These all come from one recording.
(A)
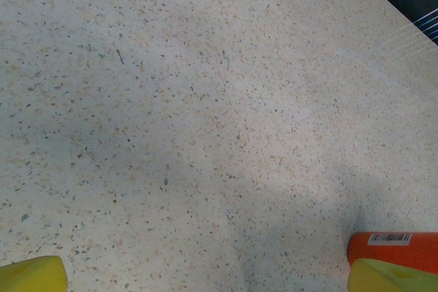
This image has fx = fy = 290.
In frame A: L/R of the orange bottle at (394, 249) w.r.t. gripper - Right.
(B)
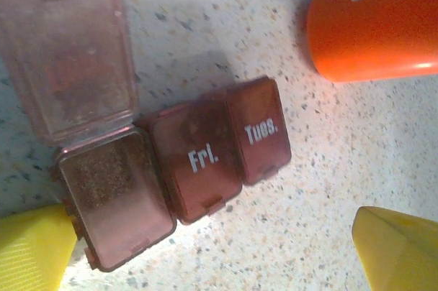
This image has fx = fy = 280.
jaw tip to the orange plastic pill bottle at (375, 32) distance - 4.0 inches.
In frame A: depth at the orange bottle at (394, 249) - 10.8 inches.
